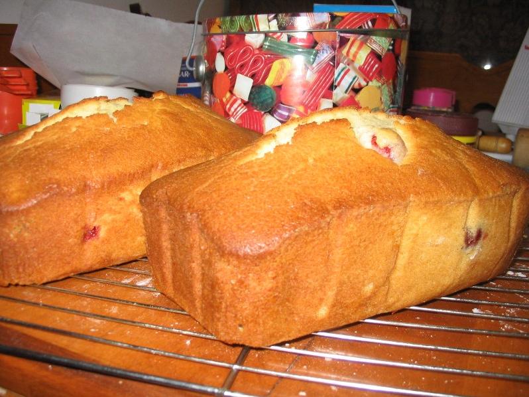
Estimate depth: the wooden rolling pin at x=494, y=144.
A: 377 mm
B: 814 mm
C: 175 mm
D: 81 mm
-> B
